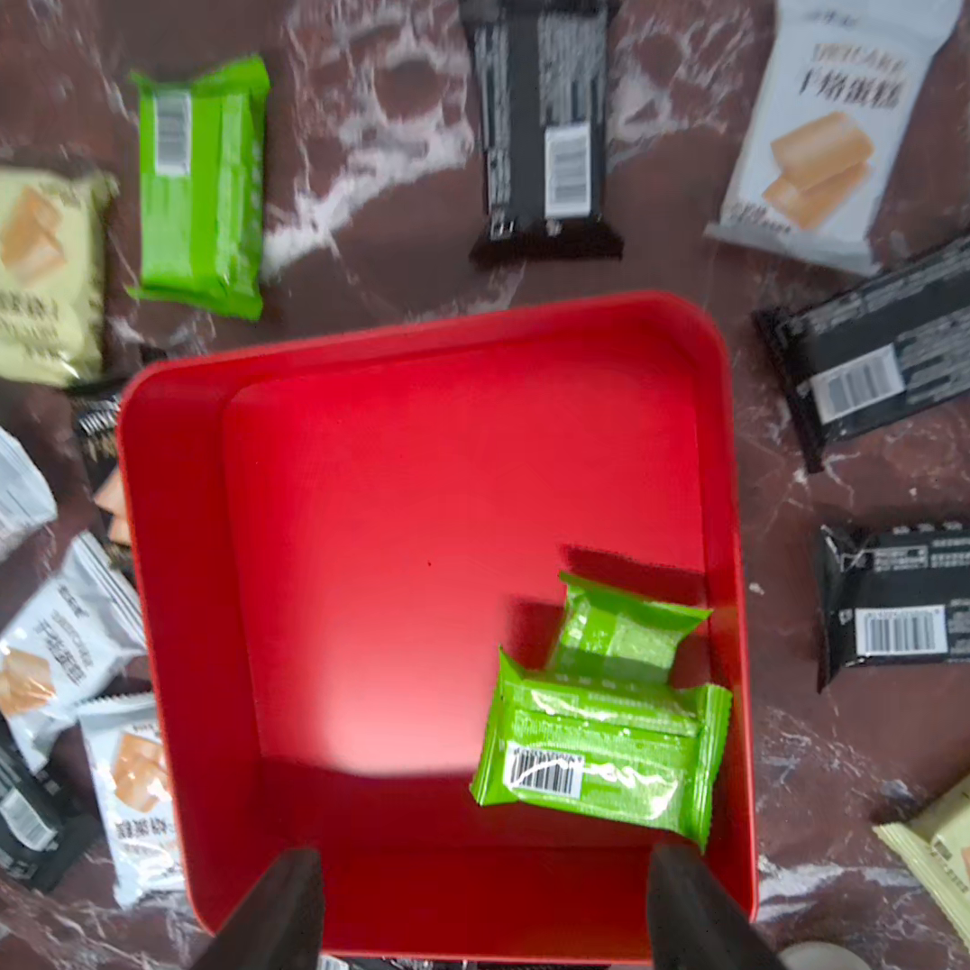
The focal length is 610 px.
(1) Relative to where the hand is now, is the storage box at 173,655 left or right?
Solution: Left, as far as I can tell.
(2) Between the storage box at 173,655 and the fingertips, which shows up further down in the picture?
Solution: The fingertips are further down in the picture.
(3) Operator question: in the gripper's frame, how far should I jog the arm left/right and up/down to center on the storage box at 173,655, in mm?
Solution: You'd move 106 millimetres left and 40 millimetres down.
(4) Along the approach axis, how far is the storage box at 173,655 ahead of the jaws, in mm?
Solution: 104 millimetres in the pointing direction.
